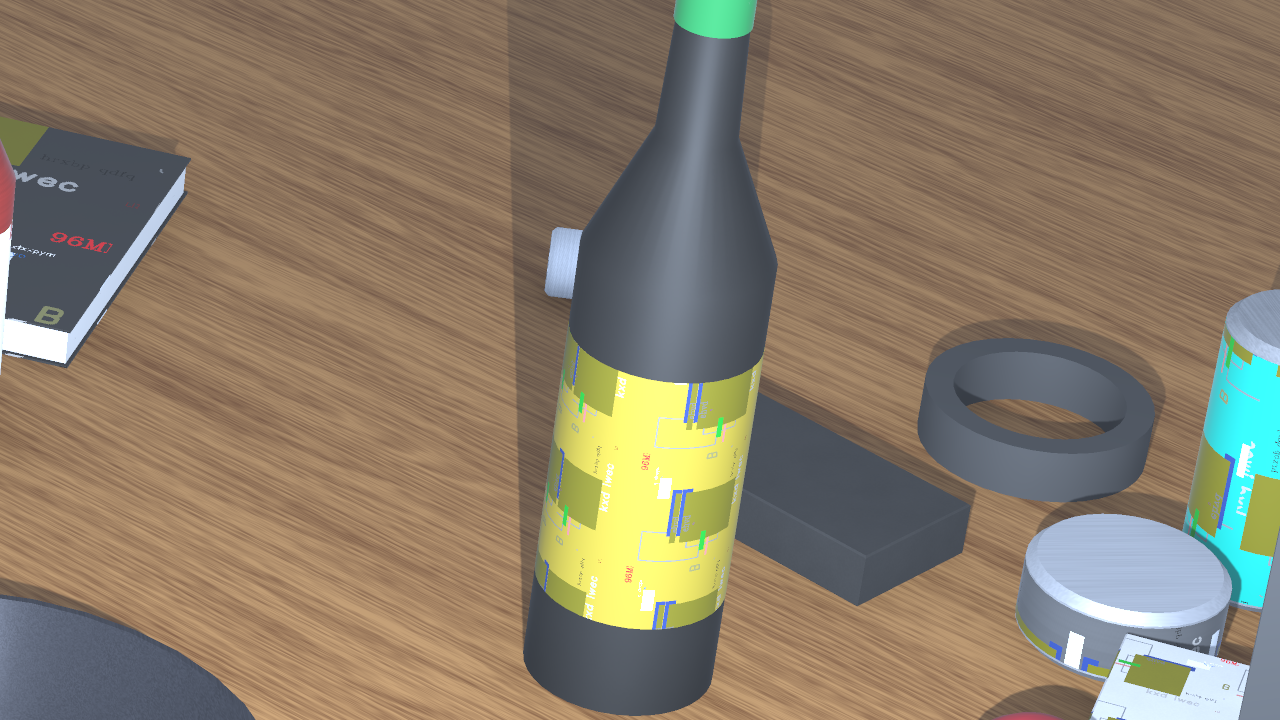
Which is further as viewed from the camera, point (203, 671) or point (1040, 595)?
point (1040, 595)

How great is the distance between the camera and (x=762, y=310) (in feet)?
6.752

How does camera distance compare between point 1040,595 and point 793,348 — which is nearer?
point 1040,595

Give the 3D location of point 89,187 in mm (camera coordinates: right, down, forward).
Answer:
(-245, -77, 2414)

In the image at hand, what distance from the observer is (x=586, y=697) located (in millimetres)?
2121

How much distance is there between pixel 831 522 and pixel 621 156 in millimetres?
373

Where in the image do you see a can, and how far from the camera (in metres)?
[1119,591], 2.185 metres

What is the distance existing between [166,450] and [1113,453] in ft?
1.322

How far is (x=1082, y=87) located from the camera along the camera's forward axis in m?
2.681

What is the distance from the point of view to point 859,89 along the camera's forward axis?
2647 mm

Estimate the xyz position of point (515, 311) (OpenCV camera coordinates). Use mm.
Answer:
(-55, -21, 2402)

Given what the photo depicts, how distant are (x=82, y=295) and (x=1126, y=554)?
0.465 m

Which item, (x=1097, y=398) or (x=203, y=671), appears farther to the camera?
(x=1097, y=398)

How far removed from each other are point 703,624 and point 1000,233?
0.465m

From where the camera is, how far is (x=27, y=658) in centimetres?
205.3

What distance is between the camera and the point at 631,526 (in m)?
2.081

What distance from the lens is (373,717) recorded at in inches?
82.59

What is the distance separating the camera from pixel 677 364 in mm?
2047
